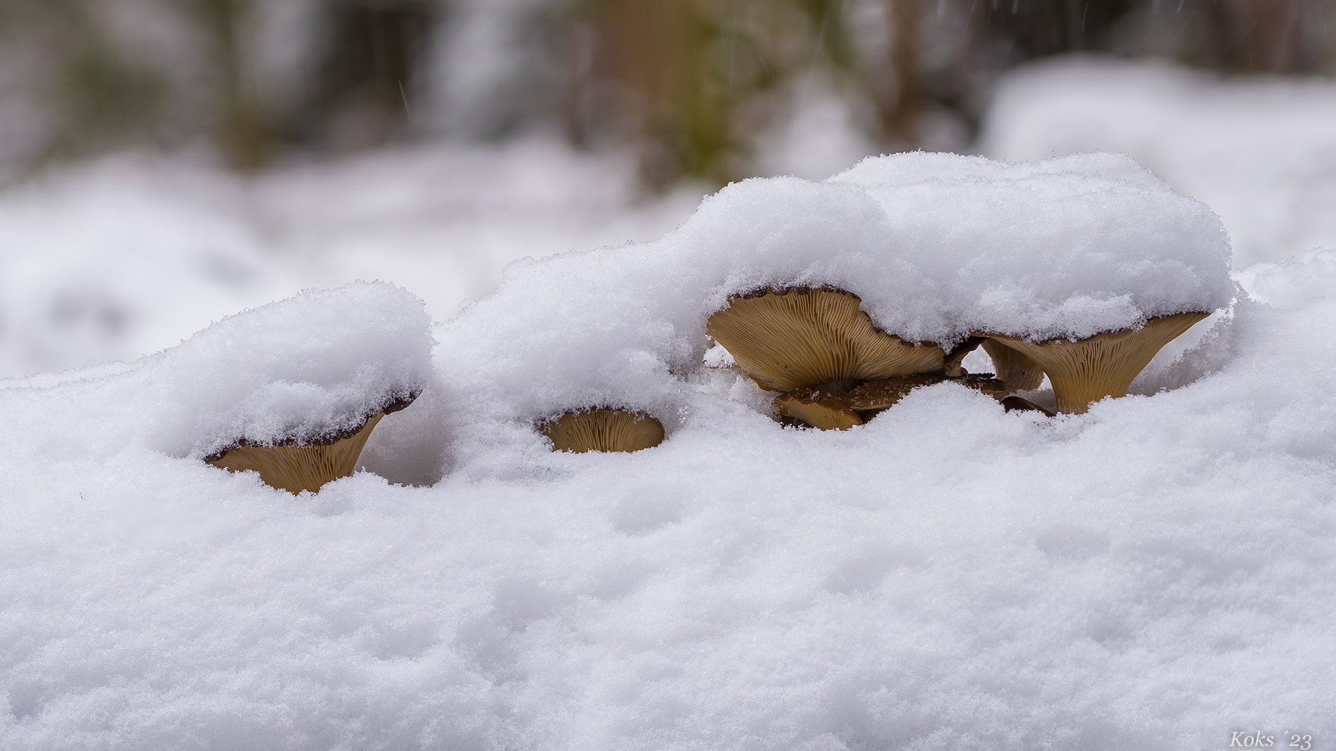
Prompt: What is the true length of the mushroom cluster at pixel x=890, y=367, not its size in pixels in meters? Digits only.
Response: 0.125

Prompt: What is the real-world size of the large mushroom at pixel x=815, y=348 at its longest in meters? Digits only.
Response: 0.060

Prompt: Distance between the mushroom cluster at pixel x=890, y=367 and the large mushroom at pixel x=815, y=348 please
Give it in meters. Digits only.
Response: 0.022

